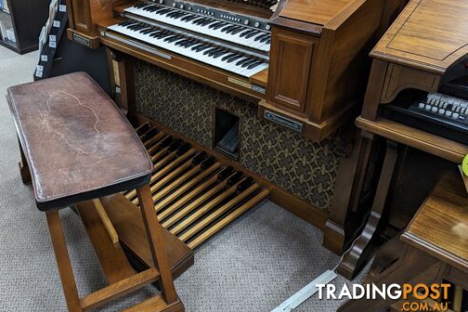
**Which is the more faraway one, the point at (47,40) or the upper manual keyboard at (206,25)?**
The point at (47,40) is further away.

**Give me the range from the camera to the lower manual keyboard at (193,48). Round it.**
Its depth is about 8 feet.

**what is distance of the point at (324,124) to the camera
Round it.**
Looks like 7 feet.

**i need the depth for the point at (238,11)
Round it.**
8 feet.

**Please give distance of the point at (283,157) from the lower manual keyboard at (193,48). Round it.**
Around 2 feet.

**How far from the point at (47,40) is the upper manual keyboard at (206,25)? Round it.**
Close to 5 feet.

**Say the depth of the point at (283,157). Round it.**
Its depth is about 9 feet.

